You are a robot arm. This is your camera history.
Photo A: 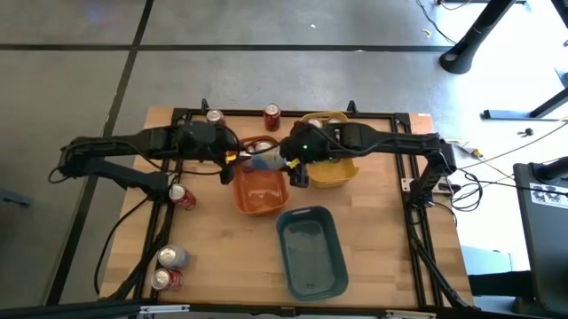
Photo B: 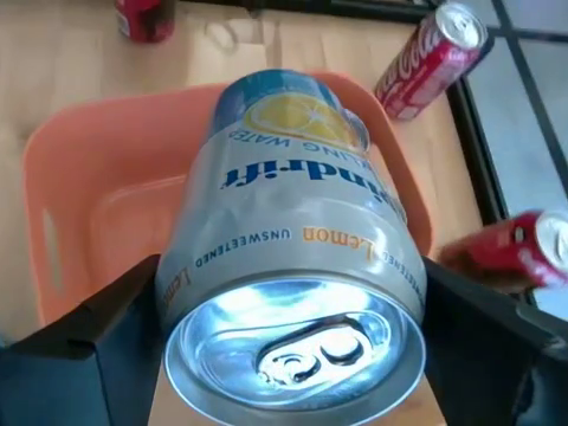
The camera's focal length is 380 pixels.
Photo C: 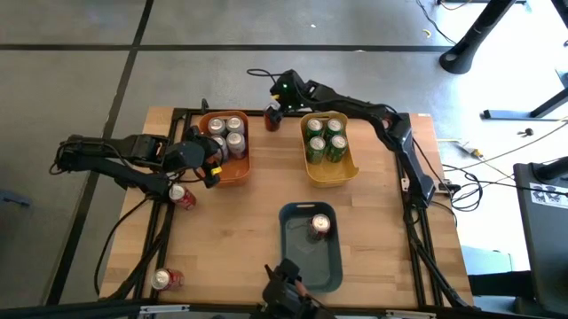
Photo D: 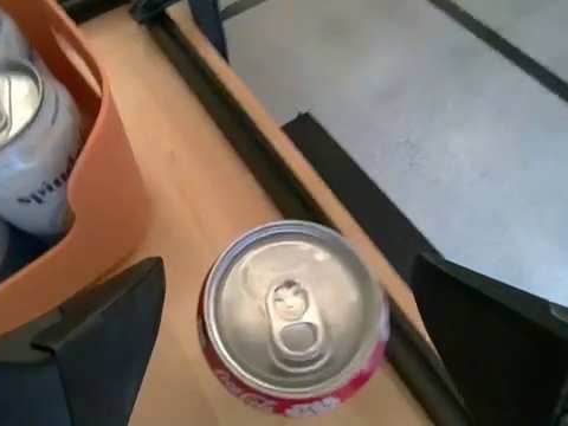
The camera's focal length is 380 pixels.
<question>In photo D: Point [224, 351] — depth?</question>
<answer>about 116 mm</answer>
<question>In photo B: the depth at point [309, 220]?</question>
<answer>about 77 mm</answer>
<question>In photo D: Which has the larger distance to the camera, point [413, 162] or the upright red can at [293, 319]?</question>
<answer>point [413, 162]</answer>
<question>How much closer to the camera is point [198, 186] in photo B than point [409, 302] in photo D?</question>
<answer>132 mm</answer>
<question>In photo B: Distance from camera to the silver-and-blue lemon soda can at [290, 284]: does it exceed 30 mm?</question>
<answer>yes</answer>
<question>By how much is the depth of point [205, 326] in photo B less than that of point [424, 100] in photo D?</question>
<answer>1258 mm</answer>
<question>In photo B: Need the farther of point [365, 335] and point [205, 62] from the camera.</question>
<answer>point [205, 62]</answer>
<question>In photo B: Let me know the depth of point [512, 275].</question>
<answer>about 337 mm</answer>
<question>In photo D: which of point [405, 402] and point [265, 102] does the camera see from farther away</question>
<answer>point [265, 102]</answer>
